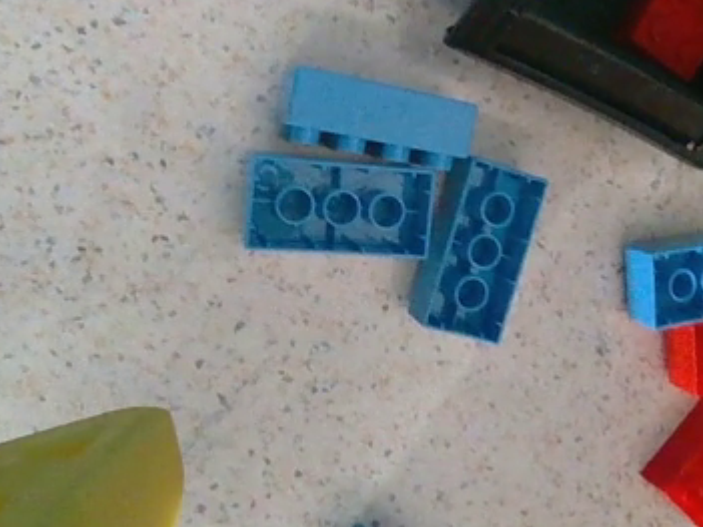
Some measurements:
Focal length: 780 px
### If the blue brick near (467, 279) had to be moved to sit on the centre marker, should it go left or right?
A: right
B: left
B: left

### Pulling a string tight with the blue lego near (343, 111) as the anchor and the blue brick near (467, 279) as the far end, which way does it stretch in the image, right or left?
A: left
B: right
B: right

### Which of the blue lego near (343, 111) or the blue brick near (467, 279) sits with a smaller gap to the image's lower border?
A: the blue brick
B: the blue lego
A: the blue brick

